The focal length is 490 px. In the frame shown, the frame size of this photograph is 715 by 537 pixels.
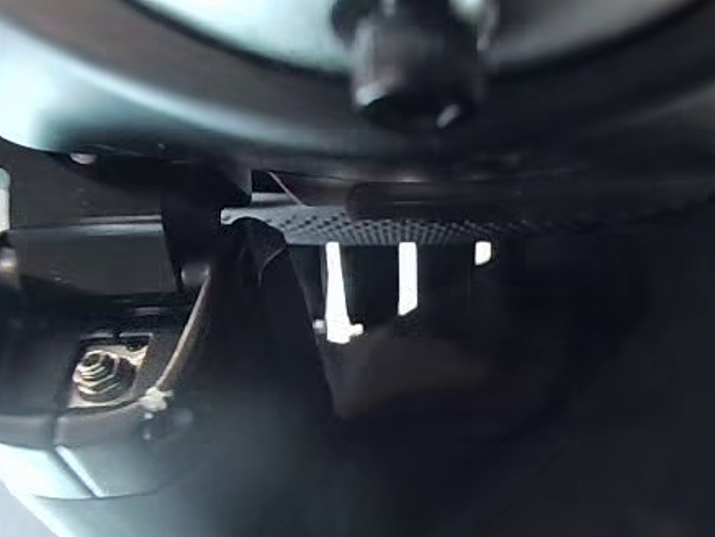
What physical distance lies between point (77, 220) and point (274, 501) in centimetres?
4.3

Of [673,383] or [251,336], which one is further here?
[673,383]

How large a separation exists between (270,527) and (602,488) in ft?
0.229

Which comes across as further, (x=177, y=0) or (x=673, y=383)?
(x=673, y=383)

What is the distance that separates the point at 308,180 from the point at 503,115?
3.0 cm

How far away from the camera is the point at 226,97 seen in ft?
0.174

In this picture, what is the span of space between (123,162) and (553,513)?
9.4cm

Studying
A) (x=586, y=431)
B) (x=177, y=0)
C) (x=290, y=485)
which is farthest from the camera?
(x=586, y=431)

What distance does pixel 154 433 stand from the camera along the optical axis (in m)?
0.050

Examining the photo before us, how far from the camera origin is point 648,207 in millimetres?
67

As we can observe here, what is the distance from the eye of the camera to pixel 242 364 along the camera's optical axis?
61 millimetres

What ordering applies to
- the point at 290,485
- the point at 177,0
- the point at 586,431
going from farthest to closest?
the point at 586,431
the point at 290,485
the point at 177,0

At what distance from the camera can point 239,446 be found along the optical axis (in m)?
0.060

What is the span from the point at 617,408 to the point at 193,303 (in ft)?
0.313

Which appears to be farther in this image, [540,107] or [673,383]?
[673,383]

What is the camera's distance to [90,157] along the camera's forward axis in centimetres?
6.1

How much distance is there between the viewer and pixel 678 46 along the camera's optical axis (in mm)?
47

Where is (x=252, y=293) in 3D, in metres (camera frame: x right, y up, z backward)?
(-0.014, -0.003, -0.066)

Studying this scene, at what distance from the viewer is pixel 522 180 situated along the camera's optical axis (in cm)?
6.4

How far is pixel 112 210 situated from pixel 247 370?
24 millimetres

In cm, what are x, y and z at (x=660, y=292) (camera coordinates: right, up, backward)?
(7.2, -0.6, -11.5)

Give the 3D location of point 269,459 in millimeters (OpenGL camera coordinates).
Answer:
(-12, -25, -64)

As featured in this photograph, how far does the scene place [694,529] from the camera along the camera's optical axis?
9.4cm
